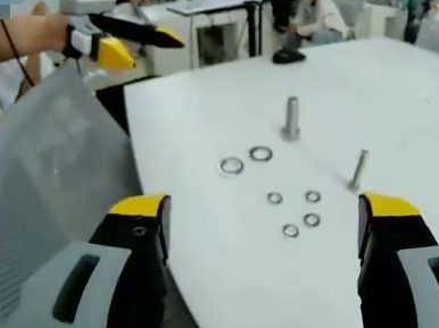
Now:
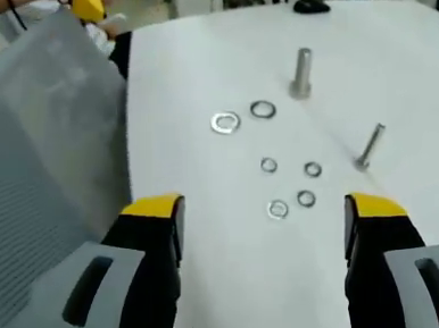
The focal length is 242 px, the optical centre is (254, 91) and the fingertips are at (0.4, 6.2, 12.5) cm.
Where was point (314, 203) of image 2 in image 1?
[319, 222]
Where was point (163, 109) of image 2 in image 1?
[169, 159]
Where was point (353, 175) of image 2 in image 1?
[347, 196]
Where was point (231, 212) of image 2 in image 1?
[248, 239]
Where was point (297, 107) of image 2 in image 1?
[290, 148]
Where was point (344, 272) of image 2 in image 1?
[357, 273]
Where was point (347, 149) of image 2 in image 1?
[339, 176]
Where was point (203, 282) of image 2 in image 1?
[217, 302]
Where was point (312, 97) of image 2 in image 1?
[301, 138]
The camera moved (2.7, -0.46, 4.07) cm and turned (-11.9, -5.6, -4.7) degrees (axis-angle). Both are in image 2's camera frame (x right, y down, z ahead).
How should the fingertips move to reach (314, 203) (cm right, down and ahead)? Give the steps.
Same point in image 1: (319, 222)
Lens distortion: too large to triangulate
Estimated depth ≈ 19.7 cm
Right of the camera ≈ 5.4 cm
Down from the camera ≈ 10.2 cm
Offset = (right, down, depth) - fingertips = (5.4, 10.2, 19.7) - (0.4, 6.2, 12.5) = (5.0, 4.0, 7.2) cm
Between the fingers? no
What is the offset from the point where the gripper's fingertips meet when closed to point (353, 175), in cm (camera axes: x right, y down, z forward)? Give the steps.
Same point in image 1: (347, 196)
Lens distortion: too large to triangulate
Estimated depth ≈ 21.9 cm
Right of the camera ≈ 9.9 cm
Down from the camera ≈ 8.5 cm
Offset = (right, down, depth) - fingertips = (9.9, 8.5, 21.9) - (0.4, 6.2, 12.5) = (9.5, 2.3, 9.4) cm
Between the fingers? no
